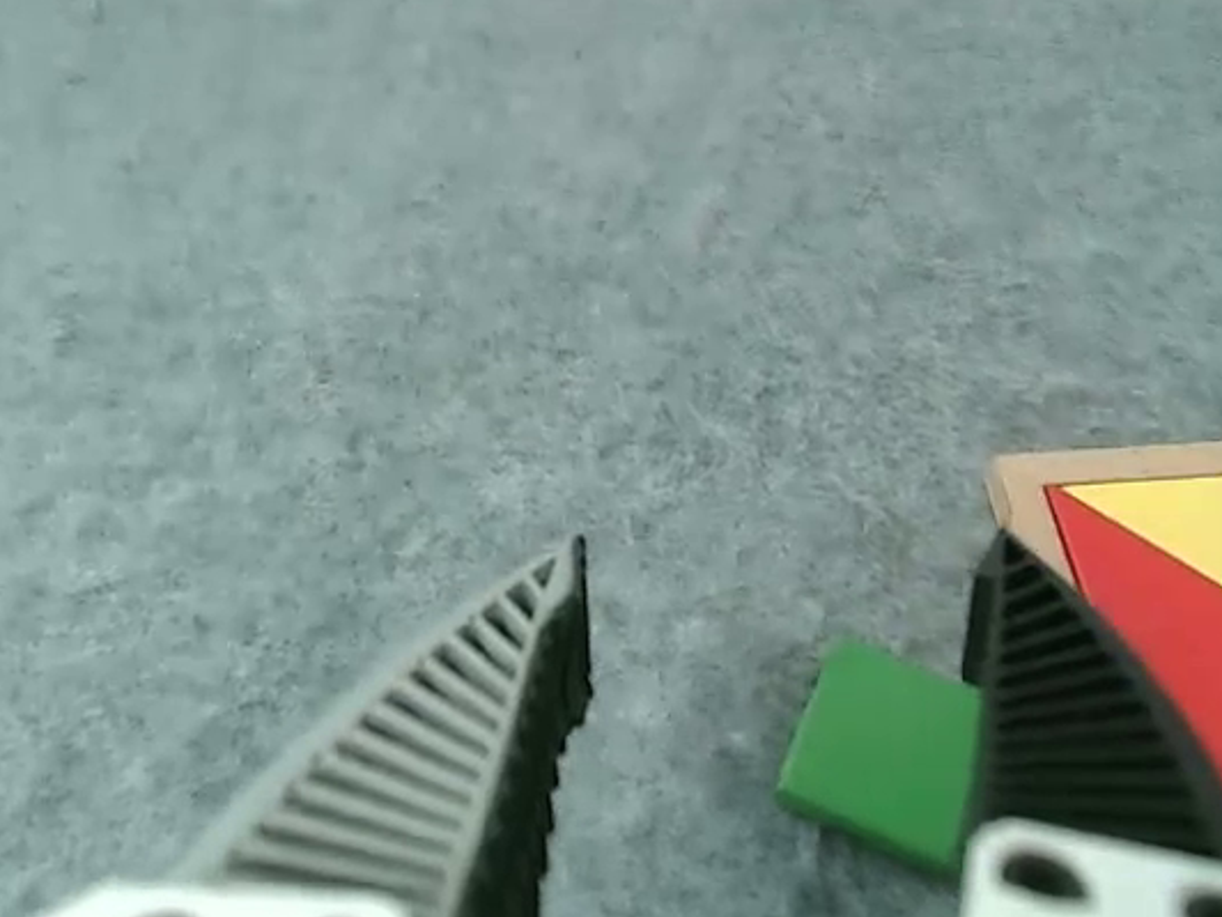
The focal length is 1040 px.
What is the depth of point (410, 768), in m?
0.087
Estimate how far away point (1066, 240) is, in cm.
25.5
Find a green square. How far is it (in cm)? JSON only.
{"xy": [887, 757], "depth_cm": 18.6}
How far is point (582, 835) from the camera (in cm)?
18.1
